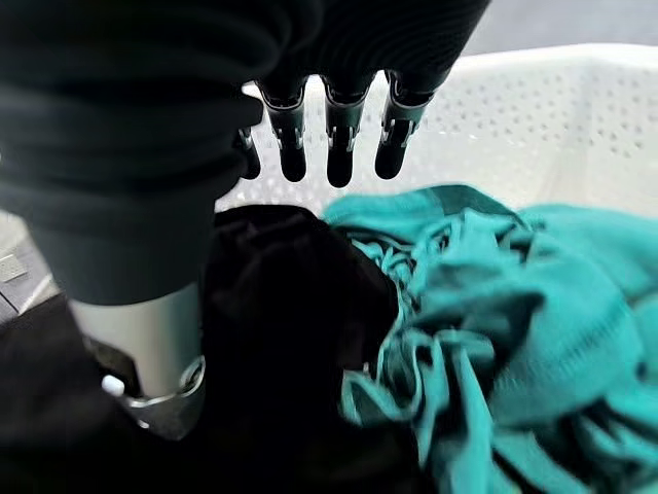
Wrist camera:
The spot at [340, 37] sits 63 millimeters from the camera.
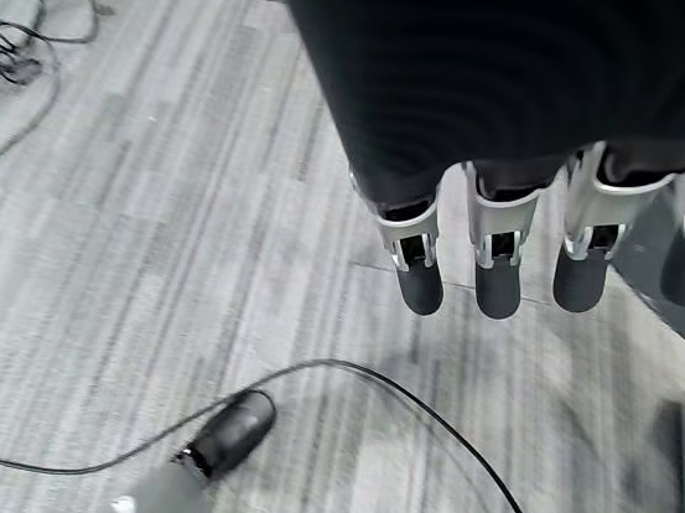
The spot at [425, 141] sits 66 millimeters from the camera.
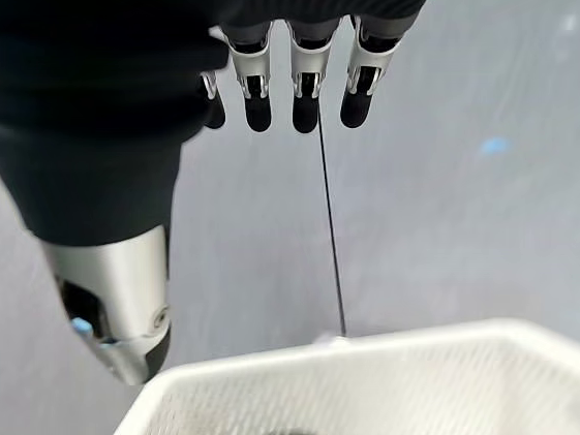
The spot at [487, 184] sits 496 millimeters from the camera.
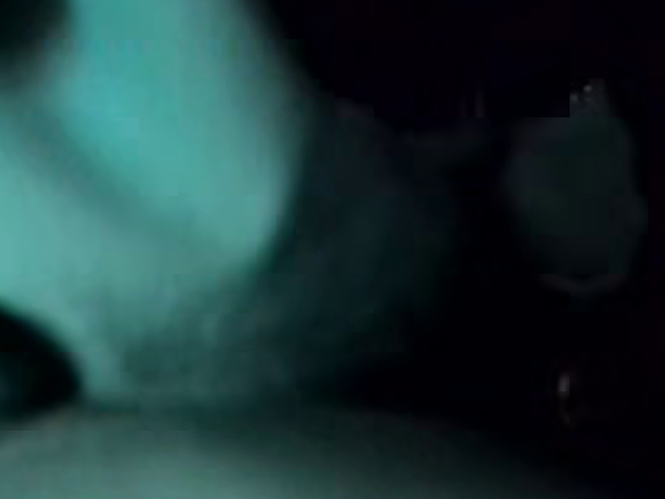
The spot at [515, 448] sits 70 millimeters from the camera.
